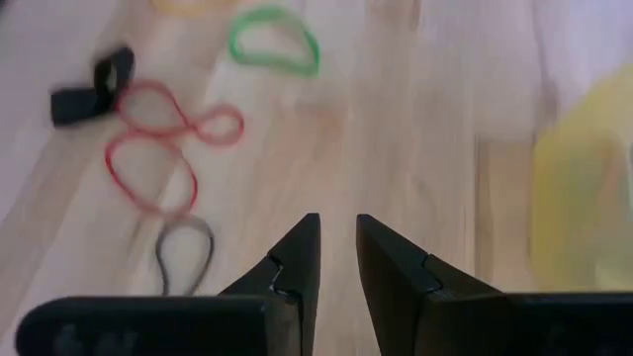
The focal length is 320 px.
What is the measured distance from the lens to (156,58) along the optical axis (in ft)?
0.669

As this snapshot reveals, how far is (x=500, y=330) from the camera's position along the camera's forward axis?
4.3cm

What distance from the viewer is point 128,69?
176 mm

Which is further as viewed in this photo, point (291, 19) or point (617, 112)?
point (291, 19)

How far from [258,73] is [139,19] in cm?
8.9

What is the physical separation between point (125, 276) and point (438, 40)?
25.5 centimetres

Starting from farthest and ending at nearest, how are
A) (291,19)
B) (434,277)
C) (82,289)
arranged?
1. (291,19)
2. (82,289)
3. (434,277)

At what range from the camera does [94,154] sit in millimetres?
177

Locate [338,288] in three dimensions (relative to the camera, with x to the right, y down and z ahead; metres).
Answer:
(0.012, 0.058, 0.168)

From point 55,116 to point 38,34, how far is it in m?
0.070

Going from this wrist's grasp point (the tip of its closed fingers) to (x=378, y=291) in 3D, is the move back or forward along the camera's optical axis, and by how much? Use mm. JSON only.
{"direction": "back", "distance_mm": 22}

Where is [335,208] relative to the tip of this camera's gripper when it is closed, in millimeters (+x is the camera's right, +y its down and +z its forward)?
(1, -1, 75)

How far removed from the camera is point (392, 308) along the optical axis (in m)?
0.078

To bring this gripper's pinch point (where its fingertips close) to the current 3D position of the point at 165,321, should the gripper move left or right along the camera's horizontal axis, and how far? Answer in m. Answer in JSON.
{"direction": "left", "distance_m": 0.027}

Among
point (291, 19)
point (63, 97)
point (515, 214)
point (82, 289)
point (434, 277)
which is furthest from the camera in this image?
point (291, 19)

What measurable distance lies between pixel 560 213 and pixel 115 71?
0.248 m

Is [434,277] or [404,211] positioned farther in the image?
[404,211]

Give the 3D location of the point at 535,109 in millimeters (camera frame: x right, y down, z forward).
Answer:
(159, -49, 229)

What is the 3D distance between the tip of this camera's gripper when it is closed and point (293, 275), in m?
0.046

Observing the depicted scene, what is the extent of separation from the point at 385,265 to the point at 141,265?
0.433 ft

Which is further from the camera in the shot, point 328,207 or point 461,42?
point 461,42

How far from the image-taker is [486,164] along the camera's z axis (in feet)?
0.680

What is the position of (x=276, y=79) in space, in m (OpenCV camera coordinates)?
(-0.025, -0.064, 0.210)

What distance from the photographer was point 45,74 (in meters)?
0.190

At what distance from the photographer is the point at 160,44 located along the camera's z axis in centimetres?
20.8

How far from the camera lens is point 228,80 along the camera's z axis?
20.5cm

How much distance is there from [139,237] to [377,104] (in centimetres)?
16.1
